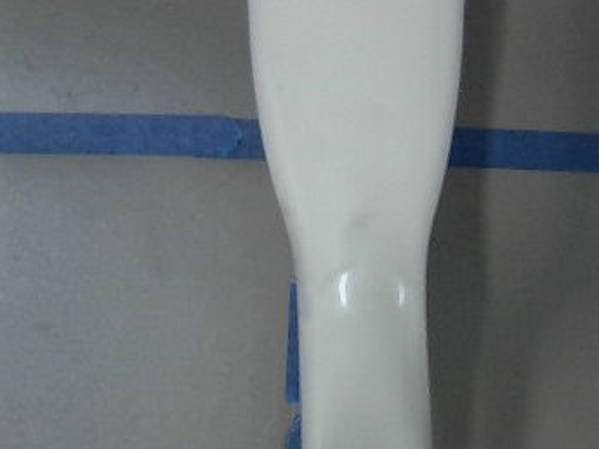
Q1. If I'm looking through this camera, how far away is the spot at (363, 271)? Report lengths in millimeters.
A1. Depth: 147 mm.

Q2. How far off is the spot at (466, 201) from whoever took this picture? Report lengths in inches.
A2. That's 8 in.

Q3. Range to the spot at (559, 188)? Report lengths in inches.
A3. That's 8 in.

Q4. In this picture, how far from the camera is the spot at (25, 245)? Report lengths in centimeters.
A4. The depth is 21 cm.

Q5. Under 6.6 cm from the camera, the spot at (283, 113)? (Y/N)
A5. N

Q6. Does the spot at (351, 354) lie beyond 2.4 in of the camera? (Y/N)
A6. Y

